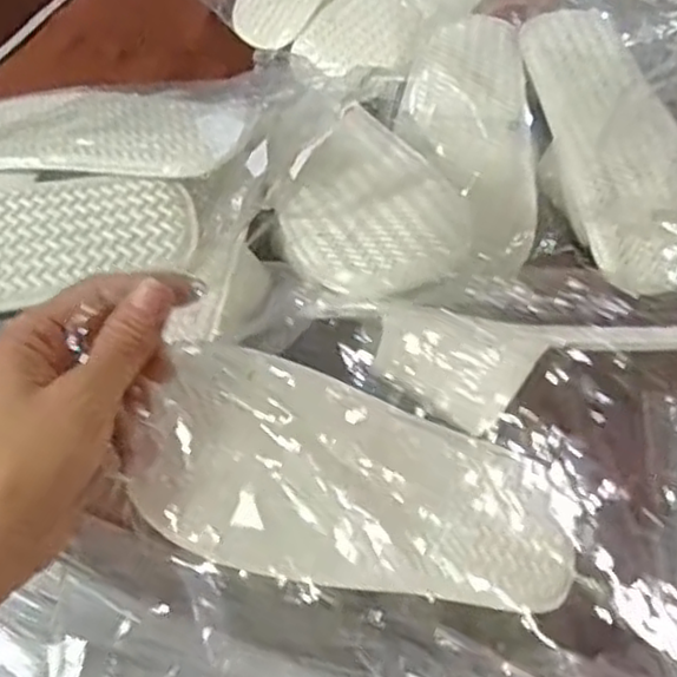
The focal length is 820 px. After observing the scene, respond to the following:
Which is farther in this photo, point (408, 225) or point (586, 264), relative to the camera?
point (586, 264)

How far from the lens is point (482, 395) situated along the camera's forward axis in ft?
1.385

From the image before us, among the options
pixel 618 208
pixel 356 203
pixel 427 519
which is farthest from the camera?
pixel 618 208

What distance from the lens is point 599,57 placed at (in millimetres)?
604

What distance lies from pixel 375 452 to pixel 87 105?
323mm

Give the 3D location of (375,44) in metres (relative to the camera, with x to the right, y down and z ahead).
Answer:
(0.030, -0.237, 0.653)

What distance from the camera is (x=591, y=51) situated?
23.82 inches

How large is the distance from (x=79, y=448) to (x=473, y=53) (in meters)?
0.445

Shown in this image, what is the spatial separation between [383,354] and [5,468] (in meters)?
0.197

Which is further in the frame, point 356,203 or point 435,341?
point 356,203

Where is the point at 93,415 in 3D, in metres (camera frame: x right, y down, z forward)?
(-0.089, 0.028, 0.300)

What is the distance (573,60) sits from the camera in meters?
0.602

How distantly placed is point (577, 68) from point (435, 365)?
0.998 feet

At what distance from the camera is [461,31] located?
0.622m

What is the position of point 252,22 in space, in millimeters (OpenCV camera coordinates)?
(-74, -273, 701)

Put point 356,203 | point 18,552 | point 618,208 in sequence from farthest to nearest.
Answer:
1. point 618,208
2. point 356,203
3. point 18,552

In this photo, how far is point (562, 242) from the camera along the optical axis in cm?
54.0

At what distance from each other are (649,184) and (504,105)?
11.4 centimetres

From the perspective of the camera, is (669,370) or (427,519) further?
(669,370)

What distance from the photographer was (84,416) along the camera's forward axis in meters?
0.296

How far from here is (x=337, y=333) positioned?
0.414 metres

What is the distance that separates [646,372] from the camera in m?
0.445
